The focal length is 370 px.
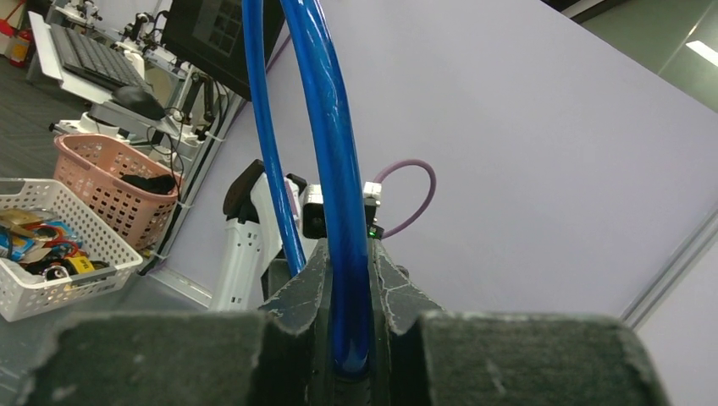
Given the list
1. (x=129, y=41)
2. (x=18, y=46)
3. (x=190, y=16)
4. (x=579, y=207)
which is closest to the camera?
(x=190, y=16)

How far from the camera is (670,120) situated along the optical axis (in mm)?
743

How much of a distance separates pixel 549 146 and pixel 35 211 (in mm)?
1093

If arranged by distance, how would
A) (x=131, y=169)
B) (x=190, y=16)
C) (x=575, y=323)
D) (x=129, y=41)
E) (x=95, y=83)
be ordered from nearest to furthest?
1. (x=575, y=323)
2. (x=95, y=83)
3. (x=190, y=16)
4. (x=131, y=169)
5. (x=129, y=41)

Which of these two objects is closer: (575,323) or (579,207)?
(575,323)

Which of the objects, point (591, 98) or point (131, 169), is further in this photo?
point (131, 169)

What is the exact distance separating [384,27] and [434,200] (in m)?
0.38

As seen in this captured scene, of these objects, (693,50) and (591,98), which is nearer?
(591,98)

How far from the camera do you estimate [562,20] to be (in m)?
0.71

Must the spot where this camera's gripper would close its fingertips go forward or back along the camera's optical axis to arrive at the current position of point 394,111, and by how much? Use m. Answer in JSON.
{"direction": "forward", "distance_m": 0.628}

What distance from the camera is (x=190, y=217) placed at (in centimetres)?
85.9

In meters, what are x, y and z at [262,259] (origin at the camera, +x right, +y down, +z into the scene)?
(-0.156, 0.090, 0.599)

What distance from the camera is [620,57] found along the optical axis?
72.2cm

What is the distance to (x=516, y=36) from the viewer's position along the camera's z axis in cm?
72.7

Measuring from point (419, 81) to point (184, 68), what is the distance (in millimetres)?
3563

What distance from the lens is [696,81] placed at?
1370 mm

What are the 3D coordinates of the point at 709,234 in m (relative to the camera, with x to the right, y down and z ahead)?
(0.746, 0.065, 0.770)

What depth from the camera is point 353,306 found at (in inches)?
3.43

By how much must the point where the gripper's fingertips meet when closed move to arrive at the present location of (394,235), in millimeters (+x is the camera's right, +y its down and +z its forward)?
(86, 55, 691)

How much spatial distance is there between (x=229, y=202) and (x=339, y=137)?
0.55 metres

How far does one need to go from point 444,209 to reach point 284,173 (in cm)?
36.6

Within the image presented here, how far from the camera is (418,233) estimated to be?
0.83 meters

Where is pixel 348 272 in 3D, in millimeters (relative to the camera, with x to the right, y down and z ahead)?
(-3, 20, 107)

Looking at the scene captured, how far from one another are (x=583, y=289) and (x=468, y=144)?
1.425 feet

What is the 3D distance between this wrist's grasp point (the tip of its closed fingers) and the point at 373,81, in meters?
0.68

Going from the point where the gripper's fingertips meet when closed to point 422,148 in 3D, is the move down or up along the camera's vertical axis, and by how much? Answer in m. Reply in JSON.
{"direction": "up", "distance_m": 0.137}

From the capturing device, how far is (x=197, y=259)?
88.2 cm
